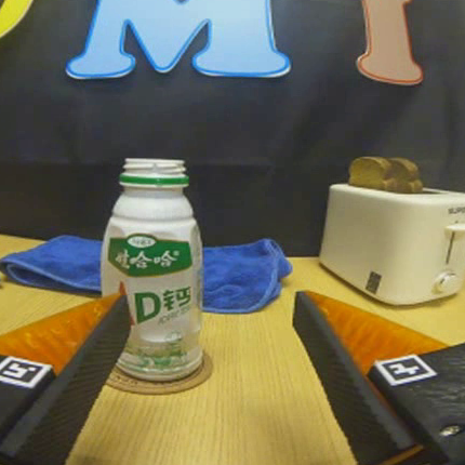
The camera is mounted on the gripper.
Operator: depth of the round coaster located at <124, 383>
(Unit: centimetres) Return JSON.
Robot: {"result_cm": 18.8}
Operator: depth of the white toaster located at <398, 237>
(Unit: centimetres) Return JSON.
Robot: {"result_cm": 30.0}
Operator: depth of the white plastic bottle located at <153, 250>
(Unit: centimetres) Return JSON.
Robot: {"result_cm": 17.7}
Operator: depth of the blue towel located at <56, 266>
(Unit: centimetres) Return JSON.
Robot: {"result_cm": 36.2}
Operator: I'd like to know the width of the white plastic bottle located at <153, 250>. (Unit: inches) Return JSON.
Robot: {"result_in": 2.3}
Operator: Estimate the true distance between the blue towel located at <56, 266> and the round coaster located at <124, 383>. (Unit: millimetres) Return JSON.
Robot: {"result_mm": 215}
